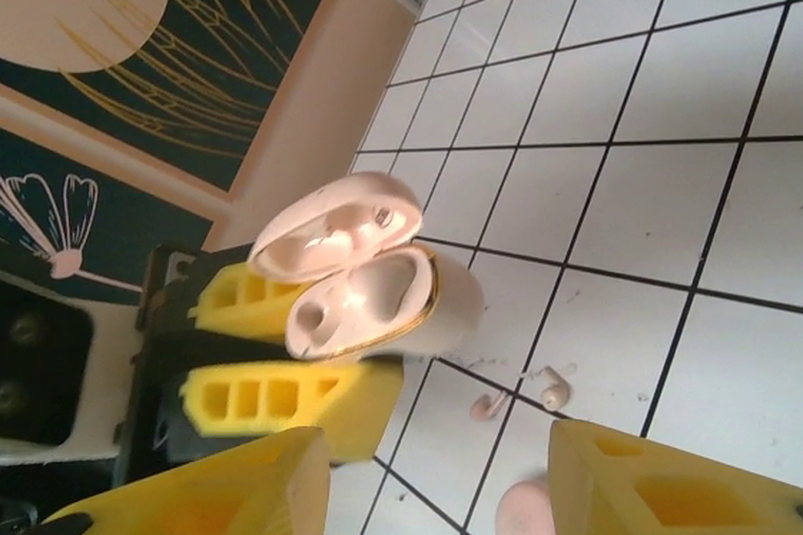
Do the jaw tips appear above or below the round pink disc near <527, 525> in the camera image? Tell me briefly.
The jaw tips appear above the round pink disc near <527, 525> in the camera image.
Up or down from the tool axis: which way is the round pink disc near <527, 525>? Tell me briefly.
Move down.
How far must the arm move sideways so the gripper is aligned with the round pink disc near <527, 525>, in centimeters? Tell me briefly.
That's 6.2 centimetres to the right.
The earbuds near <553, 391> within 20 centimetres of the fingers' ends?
no
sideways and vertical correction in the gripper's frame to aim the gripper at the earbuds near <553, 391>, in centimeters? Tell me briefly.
It's 8.1 centimetres to the right and 17.6 centimetres down.
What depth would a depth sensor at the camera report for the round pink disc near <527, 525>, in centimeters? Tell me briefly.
It's roughly 34.8 centimetres from the lens.
